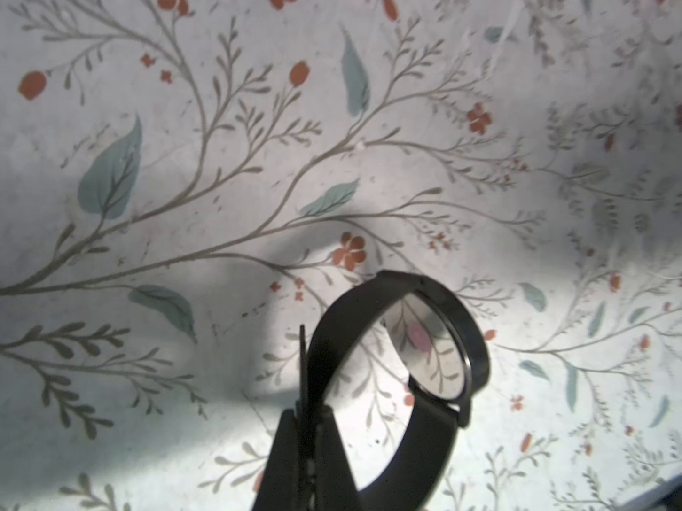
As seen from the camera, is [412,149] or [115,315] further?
[412,149]

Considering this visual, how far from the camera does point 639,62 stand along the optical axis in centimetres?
20.8

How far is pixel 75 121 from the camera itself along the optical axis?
0.083 meters

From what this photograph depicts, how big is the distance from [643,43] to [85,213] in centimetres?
30.0

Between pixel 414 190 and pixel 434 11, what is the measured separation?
0.072 m

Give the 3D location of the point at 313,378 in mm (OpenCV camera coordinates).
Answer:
(-9, 34, 93)

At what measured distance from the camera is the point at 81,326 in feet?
0.292

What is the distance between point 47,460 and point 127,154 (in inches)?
3.67

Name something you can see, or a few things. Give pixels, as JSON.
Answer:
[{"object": "black watch", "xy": [434, 432]}]

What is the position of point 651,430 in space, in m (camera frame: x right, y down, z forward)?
(0.216, 0.116, 0.259)

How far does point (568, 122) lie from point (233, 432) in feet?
0.712

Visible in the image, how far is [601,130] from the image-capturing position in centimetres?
19.9

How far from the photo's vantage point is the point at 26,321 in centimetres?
8.2

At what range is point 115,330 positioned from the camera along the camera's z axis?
0.094 meters

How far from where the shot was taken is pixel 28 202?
7.9cm

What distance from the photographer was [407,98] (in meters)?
0.136

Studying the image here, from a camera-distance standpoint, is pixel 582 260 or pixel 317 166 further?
pixel 582 260
